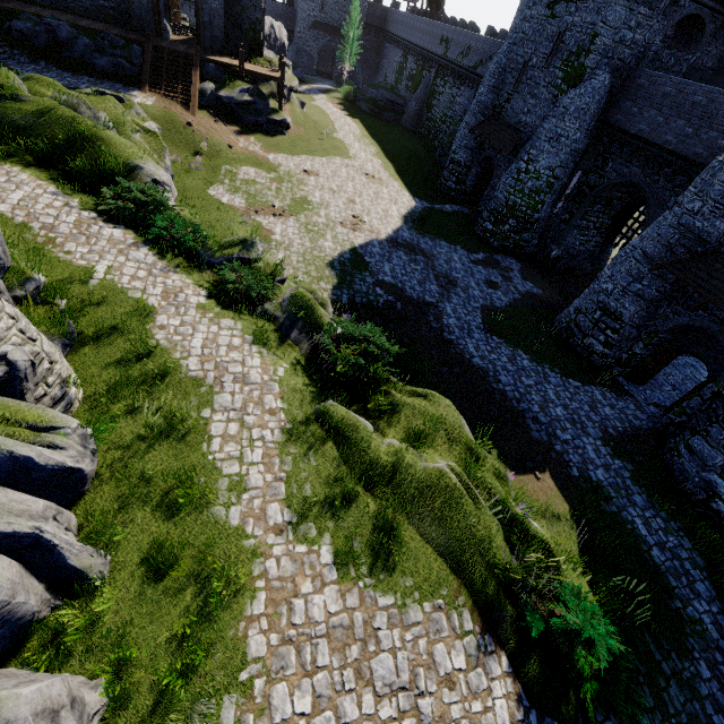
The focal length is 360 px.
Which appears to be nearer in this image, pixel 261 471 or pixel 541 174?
pixel 261 471

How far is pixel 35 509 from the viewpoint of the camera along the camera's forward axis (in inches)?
202

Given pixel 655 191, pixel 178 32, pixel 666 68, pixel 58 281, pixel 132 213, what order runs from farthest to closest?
pixel 178 32
pixel 666 68
pixel 655 191
pixel 132 213
pixel 58 281

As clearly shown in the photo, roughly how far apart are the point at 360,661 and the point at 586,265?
29559 millimetres

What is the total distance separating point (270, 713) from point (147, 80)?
108 ft

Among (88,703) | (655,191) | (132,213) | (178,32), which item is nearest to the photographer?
(88,703)

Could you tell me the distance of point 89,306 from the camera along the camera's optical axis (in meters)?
9.57

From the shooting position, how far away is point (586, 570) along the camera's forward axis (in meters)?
9.88

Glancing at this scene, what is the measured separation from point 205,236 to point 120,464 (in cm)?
886

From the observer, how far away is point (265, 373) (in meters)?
9.54

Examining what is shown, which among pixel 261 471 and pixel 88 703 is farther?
pixel 261 471

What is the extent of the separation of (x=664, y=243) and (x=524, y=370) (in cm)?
773

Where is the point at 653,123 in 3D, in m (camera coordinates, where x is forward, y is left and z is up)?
(19.12, -15.39, 12.58)

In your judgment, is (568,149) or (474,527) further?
(568,149)

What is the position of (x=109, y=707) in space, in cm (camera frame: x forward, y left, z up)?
(486, 339, -464)

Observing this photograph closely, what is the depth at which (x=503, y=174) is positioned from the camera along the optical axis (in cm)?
2500

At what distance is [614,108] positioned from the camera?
69.4 feet

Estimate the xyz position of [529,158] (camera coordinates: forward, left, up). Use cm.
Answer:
(2306, -1070, 1294)

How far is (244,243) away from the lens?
1298 cm

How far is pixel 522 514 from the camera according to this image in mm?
8375

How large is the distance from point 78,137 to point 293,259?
8946 millimetres

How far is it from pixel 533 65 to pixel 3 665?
3392 cm

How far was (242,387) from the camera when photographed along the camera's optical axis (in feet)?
29.8
